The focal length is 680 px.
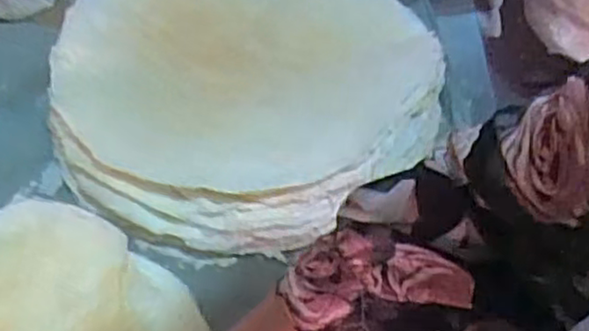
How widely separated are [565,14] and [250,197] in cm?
124.8

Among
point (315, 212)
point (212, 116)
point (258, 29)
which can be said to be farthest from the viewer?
point (258, 29)

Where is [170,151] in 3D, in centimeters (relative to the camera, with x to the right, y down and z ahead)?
(-10.9, -1.2, 58.4)

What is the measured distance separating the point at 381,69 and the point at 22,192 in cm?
35.9

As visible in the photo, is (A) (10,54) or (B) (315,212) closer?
(B) (315,212)

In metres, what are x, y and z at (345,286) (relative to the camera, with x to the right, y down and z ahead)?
(0.027, 0.067, 0.376)

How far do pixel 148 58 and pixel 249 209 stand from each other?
21.6 cm

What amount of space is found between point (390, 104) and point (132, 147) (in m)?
0.224

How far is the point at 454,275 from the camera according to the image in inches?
14.54

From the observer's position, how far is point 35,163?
0.655 m

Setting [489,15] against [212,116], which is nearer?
[212,116]

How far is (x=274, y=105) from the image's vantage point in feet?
2.024

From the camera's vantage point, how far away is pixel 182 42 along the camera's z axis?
0.689 meters

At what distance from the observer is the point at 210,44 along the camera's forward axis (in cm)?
69.9

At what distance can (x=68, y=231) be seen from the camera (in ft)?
1.764

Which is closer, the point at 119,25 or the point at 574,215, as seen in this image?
the point at 574,215

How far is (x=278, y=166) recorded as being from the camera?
54.6cm

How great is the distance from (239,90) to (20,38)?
274mm

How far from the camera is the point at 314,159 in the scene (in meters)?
0.545

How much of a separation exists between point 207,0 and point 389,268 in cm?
44.7

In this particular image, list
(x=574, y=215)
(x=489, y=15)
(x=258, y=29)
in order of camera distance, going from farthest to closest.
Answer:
(x=489, y=15) > (x=258, y=29) > (x=574, y=215)

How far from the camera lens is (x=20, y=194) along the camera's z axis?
25.11 inches

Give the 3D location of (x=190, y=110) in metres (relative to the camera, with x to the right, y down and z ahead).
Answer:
(-0.098, -0.051, 0.628)
